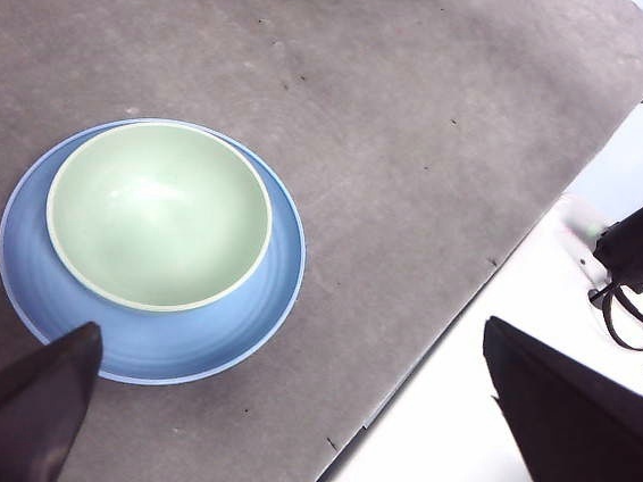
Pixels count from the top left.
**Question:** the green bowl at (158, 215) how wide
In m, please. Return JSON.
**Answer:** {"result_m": 0.145}

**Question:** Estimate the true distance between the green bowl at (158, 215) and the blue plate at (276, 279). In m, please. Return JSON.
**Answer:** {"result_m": 0.099}

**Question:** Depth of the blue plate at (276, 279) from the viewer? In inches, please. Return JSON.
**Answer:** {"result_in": 14.7}

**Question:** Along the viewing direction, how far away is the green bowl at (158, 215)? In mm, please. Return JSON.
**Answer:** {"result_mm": 381}

